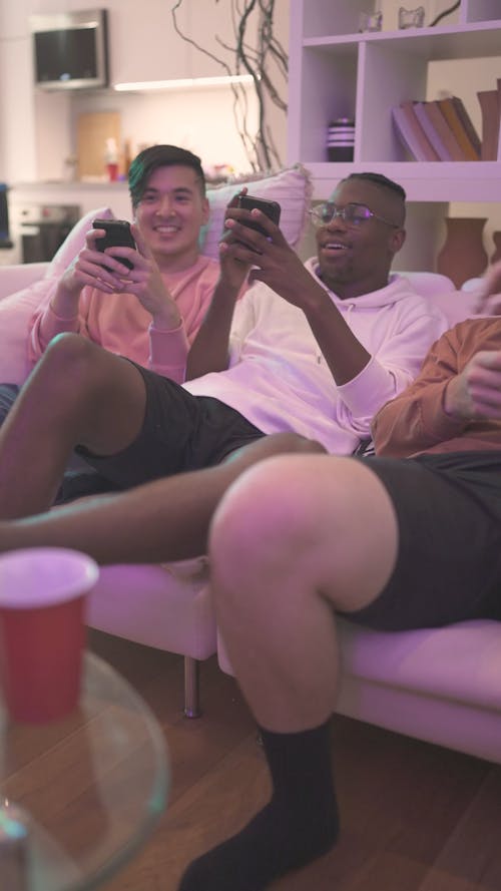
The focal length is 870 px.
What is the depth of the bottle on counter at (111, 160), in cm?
520.3
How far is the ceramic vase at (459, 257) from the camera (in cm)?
274.6
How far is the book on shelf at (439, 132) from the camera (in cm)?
271.1
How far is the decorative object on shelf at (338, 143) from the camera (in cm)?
292.6
